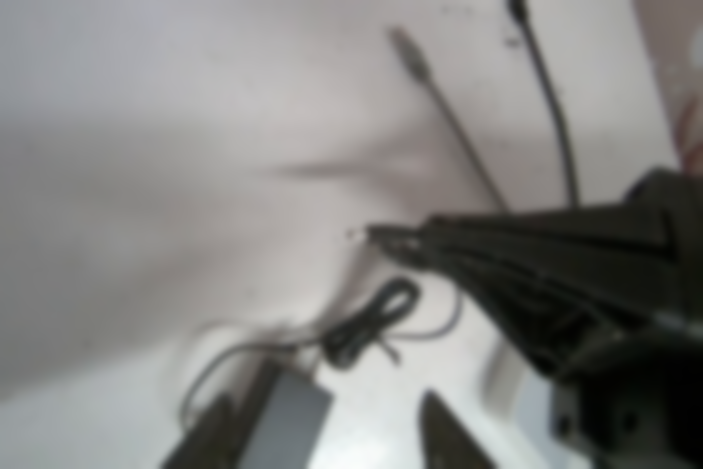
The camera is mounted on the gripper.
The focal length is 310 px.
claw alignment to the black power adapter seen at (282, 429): left: 1.8 centimetres and down: 5.1 centimetres
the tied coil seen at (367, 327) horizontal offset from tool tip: right: 2.5 centimetres
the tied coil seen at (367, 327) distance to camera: 16.8 centimetres
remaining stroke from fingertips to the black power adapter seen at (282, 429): 2.6 centimetres
